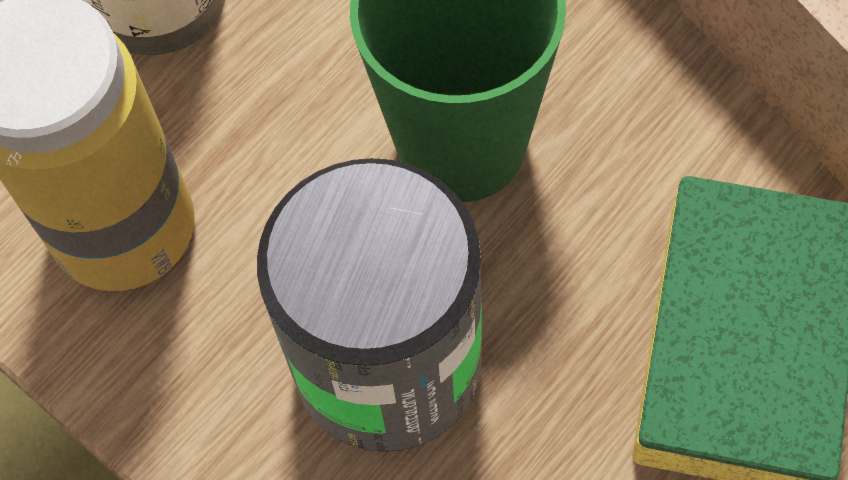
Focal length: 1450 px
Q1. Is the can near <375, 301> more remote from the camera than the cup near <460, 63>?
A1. no

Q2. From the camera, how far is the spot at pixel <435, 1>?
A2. 566 mm

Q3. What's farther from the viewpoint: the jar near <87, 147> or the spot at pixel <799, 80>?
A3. the spot at pixel <799, 80>

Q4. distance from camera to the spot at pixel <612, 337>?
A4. 574 mm

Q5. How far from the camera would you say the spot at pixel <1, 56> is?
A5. 479 mm

